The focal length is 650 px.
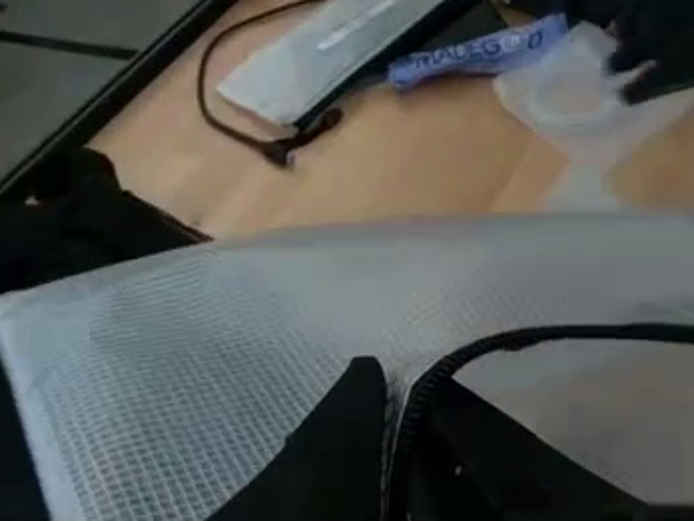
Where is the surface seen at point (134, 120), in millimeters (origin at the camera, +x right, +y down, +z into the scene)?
(-183, -120, 548)

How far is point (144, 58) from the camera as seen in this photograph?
0.580m

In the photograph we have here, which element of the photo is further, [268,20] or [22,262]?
[268,20]

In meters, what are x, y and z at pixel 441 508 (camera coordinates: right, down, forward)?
(0.011, 0.029, 0.075)

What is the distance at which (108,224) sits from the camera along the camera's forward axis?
354 millimetres

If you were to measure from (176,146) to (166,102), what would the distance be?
68mm

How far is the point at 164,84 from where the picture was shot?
57.6 centimetres

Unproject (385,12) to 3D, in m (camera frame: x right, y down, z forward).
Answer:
(0.031, -0.201, 0.529)

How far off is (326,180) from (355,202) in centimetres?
3.3

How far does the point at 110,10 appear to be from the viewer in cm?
287.7

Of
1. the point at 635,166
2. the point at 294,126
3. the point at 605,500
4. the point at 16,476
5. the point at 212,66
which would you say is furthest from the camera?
the point at 212,66

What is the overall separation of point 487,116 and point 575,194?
95 mm

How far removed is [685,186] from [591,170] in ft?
0.171

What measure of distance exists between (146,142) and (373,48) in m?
0.198

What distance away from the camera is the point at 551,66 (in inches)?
18.15

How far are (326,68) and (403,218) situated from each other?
16.3 cm

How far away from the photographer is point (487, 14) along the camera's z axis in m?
0.526

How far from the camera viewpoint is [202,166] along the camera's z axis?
486 mm

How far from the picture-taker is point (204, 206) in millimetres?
456

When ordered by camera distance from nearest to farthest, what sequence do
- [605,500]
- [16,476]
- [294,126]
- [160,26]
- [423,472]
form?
[605,500] → [423,472] → [16,476] → [294,126] → [160,26]

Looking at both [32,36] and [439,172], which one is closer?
[439,172]

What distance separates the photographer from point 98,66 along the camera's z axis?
2567 millimetres

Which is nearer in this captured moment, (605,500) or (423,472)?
(605,500)
